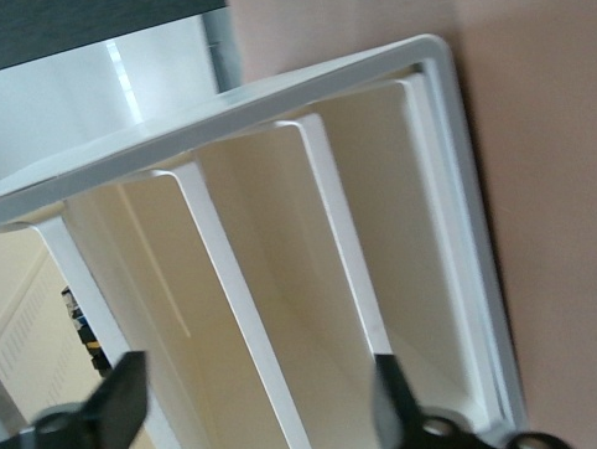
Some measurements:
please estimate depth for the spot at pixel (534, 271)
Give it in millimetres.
276
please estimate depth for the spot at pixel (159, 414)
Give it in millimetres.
258
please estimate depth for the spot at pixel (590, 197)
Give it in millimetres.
220
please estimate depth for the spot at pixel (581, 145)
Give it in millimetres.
214
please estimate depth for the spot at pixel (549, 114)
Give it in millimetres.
223
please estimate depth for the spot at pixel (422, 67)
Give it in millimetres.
260
